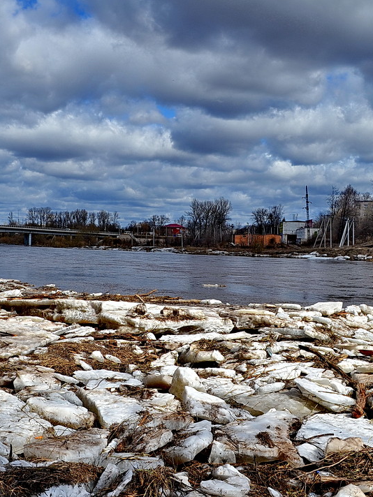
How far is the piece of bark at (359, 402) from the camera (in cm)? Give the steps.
Edges: (362, 383), (357, 418)
True size ≈ 29.2 cm
Apparent size = √((362 - 357)² + (418 - 383)²) = 35 px
Focal length ≈ 490 px
Distance = focal length · true size / apparent size = 490 · 29.2 / 35 = 408.8 cm
